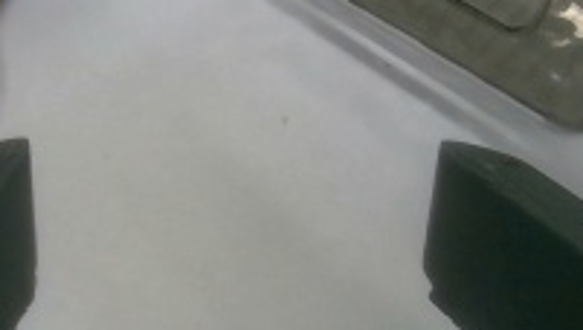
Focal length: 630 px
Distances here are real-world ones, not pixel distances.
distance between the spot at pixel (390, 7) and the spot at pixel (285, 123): 68 mm.
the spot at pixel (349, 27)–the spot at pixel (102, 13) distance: 112 mm.
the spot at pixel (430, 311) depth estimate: 219 mm.
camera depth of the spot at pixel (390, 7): 273 mm.
